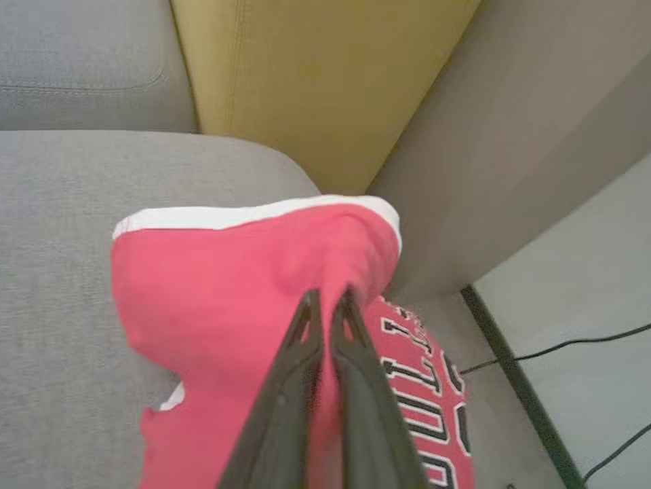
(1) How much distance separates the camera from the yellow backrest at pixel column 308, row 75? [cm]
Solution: 39.7 cm
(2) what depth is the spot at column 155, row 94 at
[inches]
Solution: 16.9 in
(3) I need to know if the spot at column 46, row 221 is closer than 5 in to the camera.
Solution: nope
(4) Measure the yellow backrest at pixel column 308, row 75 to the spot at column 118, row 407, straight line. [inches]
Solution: 14.6 in
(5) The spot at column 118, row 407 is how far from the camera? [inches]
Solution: 7.2 in
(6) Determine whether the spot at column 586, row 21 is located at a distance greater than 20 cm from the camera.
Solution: yep
